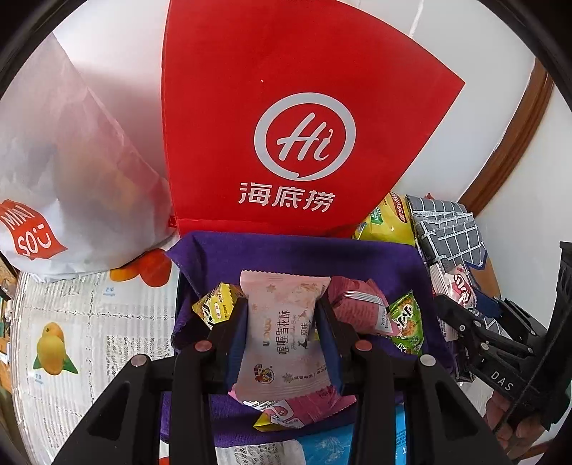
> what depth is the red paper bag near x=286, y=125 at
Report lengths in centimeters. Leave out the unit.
15
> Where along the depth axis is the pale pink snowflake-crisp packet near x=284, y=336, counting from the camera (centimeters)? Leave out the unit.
10
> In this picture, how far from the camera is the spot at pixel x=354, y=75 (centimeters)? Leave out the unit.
11
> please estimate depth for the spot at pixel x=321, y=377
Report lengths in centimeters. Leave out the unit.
10
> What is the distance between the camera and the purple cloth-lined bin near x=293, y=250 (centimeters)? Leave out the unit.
26
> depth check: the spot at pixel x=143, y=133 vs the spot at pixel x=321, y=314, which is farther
spot at pixel x=143, y=133
